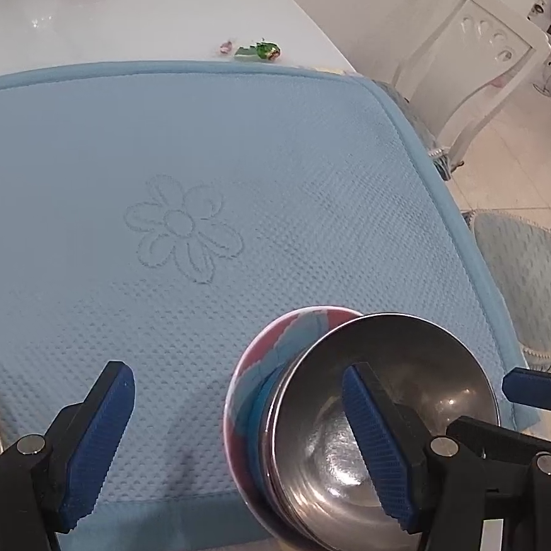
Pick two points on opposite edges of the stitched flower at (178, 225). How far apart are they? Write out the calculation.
True size ≈ 9.8 cm
Edges: (127, 209), (243, 247)
Size in pixels = √((243 - 127)² + (247 - 209)²) = 122 px
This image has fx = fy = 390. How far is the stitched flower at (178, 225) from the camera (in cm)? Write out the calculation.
Distance from the camera = focal length · true size / size in pixels = 390 · 9.8 / 122 = 31.3 cm
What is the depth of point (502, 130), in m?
2.028
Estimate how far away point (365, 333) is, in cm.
16.8
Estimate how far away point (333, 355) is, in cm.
16.6
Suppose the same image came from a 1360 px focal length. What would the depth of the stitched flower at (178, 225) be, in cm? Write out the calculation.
Distance from the camera = focal length · true size / size in pixels = 1360 · 9.8 / 122 = 109.2 cm
